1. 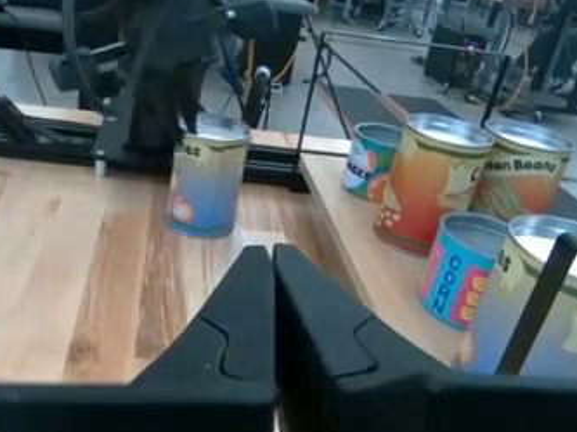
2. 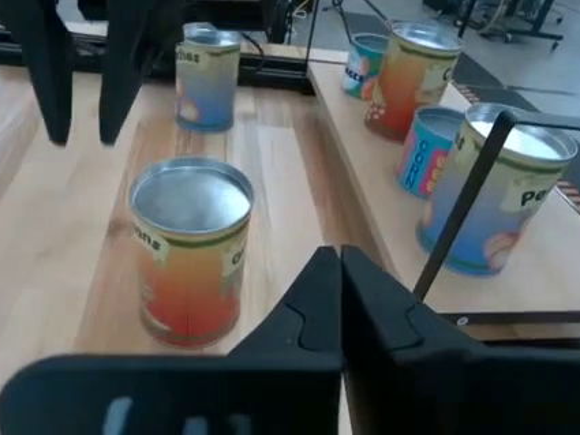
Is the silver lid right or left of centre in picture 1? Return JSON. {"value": "right"}
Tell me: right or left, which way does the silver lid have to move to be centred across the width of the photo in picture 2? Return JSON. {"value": "right"}
